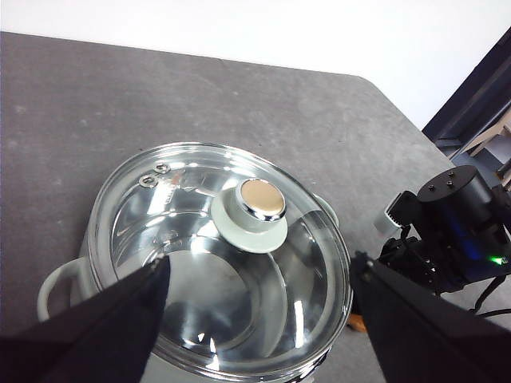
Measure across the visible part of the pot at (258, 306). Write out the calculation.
Real span ≈ 22.2 cm
Edges: (94, 204), (330, 346)
Span in pixels = √((330 - 94)² + (346 - 204)²) = 275 px
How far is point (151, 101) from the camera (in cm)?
62.6
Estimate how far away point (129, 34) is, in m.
0.70
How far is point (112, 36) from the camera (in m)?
0.69
